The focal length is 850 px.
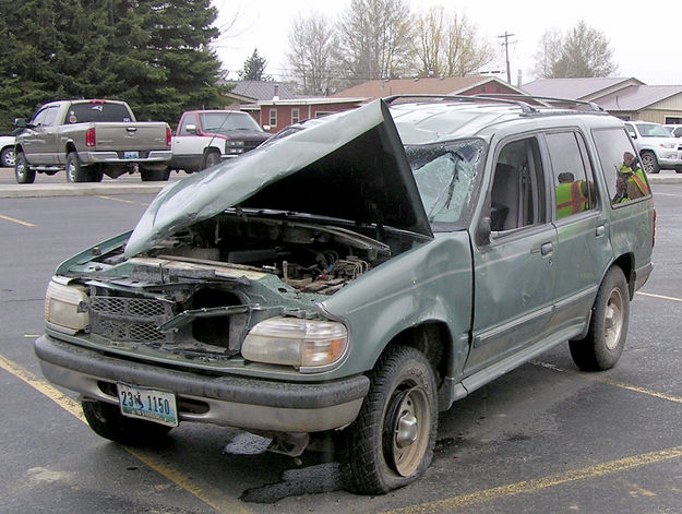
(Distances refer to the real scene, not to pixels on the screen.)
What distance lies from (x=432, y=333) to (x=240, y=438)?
4.21 feet

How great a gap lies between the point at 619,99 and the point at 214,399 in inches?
2331

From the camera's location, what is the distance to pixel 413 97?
20.4 feet

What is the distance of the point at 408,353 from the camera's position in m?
4.03

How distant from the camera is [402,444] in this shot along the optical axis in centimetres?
406

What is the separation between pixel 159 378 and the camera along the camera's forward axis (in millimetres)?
3727

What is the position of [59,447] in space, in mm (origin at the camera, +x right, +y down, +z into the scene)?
(-1519, 1030, 4578)

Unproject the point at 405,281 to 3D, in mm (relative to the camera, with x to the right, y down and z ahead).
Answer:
(300, 112, 3955)

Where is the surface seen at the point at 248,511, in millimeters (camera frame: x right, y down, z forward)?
(-419, 1148, 3830)

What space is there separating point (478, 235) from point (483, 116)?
3.64ft

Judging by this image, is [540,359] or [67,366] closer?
[67,366]

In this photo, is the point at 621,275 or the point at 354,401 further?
the point at 621,275

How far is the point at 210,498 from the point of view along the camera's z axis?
398cm

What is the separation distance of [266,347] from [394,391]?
0.72m

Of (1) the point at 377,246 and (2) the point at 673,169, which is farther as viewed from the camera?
(2) the point at 673,169

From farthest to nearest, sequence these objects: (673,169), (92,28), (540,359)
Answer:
1. (92,28)
2. (673,169)
3. (540,359)

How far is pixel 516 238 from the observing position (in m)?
4.88

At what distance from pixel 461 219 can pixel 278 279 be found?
1218 millimetres

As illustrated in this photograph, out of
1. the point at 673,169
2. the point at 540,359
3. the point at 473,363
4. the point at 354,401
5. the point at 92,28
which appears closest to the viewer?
the point at 354,401

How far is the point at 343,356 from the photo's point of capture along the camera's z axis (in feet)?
11.8

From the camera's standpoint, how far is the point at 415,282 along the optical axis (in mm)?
4016

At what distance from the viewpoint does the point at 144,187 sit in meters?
19.7

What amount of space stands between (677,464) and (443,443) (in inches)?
48.3
